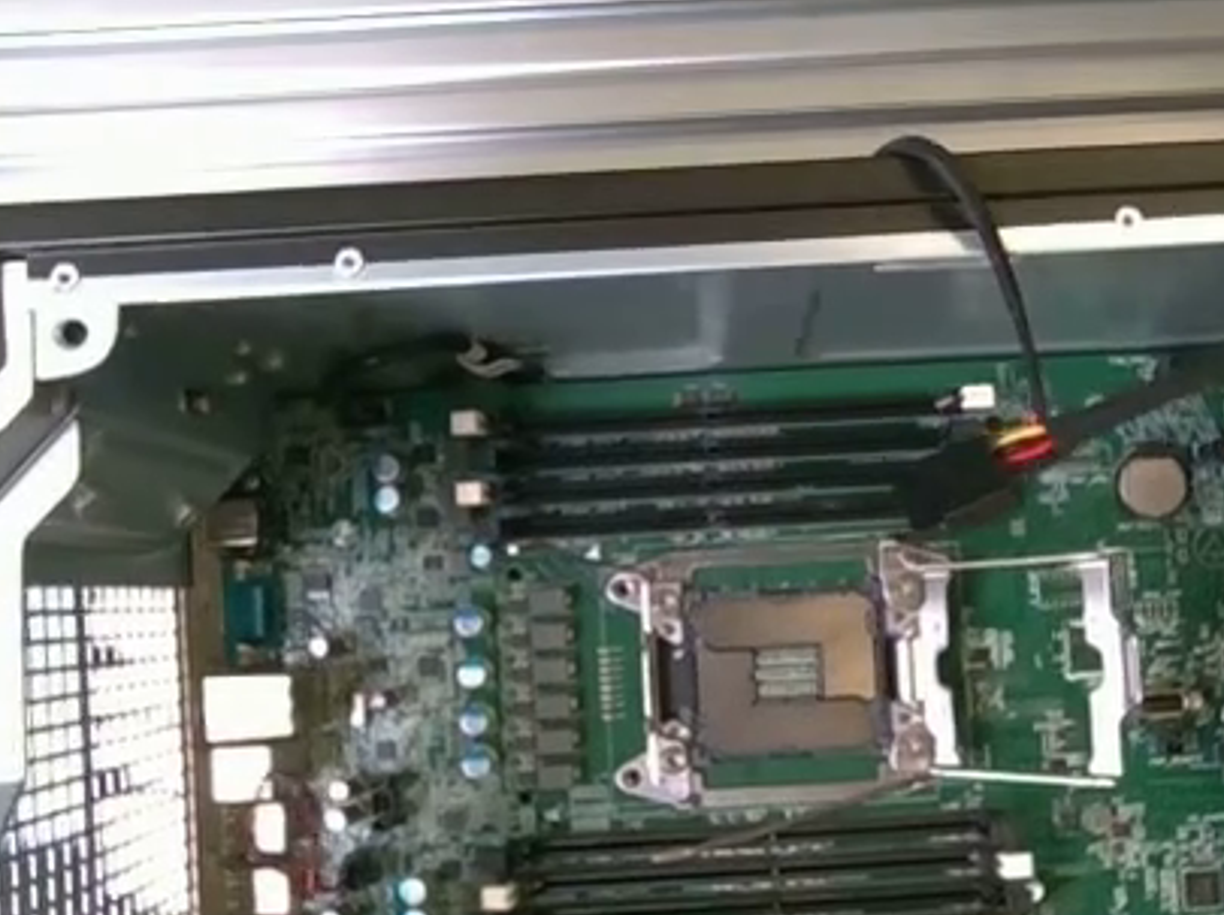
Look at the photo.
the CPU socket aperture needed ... 86 millimetres
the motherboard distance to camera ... 354 millimetres
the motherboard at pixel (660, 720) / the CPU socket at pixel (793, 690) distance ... 41 millimetres
